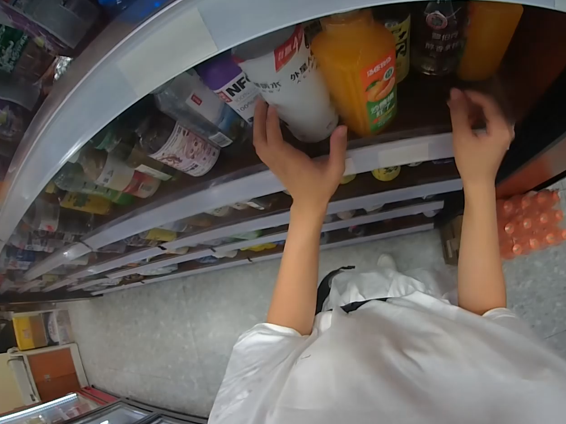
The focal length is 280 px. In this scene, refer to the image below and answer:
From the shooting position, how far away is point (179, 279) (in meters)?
1.88

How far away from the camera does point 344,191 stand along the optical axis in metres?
0.62

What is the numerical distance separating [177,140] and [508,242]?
0.78 meters

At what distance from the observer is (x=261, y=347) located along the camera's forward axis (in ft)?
1.12

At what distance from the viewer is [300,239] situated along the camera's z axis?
0.36 meters

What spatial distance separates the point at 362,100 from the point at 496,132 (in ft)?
0.46

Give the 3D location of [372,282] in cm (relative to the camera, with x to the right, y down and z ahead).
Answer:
(15.2, 12.1, 44.8)

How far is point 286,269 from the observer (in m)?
0.37

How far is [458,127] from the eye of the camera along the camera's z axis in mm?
232

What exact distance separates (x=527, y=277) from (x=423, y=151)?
1.31 m

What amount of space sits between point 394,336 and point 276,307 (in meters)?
0.19

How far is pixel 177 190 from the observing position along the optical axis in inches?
18.24

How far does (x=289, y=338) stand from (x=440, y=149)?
1.055 feet

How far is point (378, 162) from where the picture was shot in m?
0.34

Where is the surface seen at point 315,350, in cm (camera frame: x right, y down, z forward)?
(2.7, 13.6, 24.9)

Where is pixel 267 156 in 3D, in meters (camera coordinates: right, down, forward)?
(-0.019, -0.064, 0.315)

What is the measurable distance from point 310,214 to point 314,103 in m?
0.14

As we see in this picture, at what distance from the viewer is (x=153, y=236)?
735 millimetres
